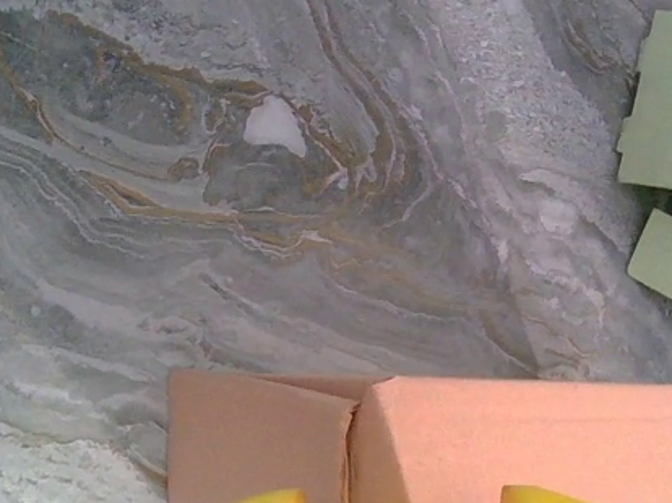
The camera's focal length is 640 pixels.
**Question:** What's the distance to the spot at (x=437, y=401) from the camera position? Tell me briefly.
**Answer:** About 0.102 m from the camera.

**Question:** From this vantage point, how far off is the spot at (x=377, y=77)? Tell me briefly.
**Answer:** 0.231 m, roughly.

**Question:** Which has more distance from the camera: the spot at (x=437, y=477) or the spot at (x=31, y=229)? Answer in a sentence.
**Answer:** It would be the spot at (x=31, y=229).

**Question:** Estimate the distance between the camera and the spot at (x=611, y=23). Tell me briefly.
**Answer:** Roughly 0.300 m from the viewpoint.

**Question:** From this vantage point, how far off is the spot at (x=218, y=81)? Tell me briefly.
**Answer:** Looks like 0.202 m.

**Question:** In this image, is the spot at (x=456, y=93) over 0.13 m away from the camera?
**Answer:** yes

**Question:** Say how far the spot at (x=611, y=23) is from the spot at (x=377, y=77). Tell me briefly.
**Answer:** About 0.144 m, straight-line.

